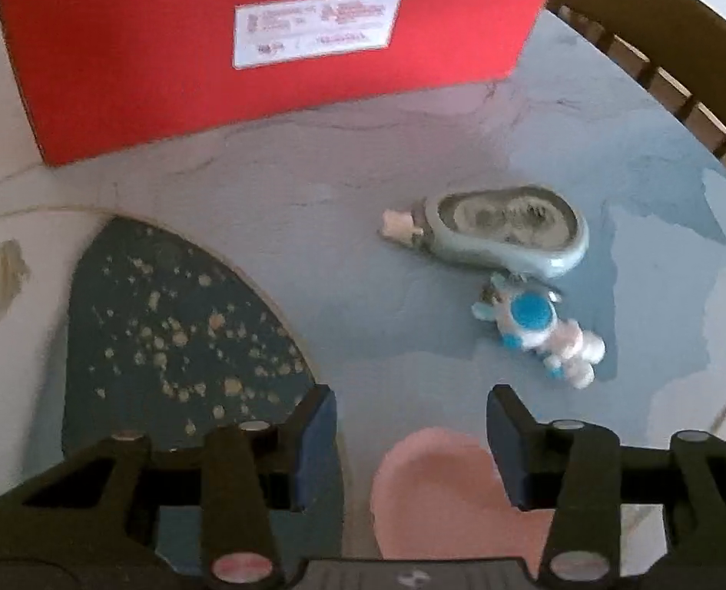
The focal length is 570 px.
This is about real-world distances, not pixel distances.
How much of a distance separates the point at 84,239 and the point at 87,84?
69 mm

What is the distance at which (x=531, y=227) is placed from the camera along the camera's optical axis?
0.848 ft

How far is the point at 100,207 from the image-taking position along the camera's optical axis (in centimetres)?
24.7

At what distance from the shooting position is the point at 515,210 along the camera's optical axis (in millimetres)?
263

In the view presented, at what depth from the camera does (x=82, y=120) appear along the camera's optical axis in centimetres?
23.8

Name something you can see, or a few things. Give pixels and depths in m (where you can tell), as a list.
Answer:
- pink heart (442,502)
- tape roller (511,230): 0.257 m
- table (342,180): 0.275 m
- red box (265,57): 0.252 m

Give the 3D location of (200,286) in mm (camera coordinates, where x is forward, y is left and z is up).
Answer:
(234, 68, 3)

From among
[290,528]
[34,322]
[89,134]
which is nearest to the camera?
[290,528]

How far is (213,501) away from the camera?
0.08 m

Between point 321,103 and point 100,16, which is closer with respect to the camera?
point 100,16

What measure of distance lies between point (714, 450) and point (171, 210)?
23.4 cm

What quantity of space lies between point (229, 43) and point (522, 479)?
218 mm

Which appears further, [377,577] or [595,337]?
[595,337]

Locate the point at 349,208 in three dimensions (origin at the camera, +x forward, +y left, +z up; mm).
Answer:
(267, 6, 40)

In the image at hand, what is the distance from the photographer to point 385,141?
29.4cm

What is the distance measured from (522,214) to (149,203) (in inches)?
6.87

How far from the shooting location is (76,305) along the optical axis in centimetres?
22.1

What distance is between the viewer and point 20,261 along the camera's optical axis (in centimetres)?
22.6
